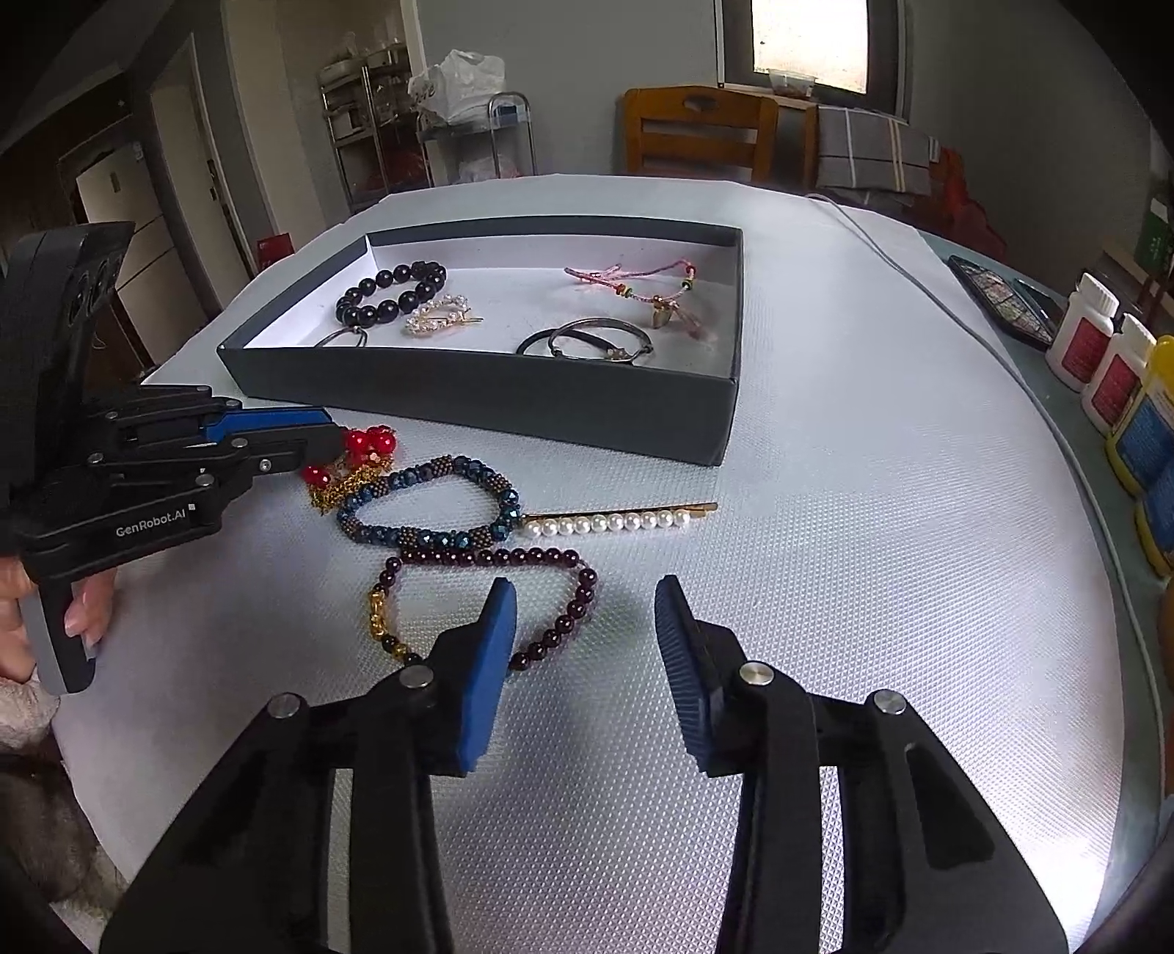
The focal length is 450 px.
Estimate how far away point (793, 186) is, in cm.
88.1
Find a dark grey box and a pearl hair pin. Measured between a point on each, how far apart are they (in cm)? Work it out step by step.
Dark grey box: at (658, 412), depth ≈ 15.5 cm
Pearl hair pin: at (679, 514), depth ≈ 15.1 cm
Offset across the image ≈ 3.6 cm
Depth offset = 15.5 − 15.1 = 0.4 cm
Distance = √(offset across the image² + depth offset²) = √(3.6² + 0.4²) = 3.6 cm
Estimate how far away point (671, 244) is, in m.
0.258
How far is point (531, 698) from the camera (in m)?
0.118
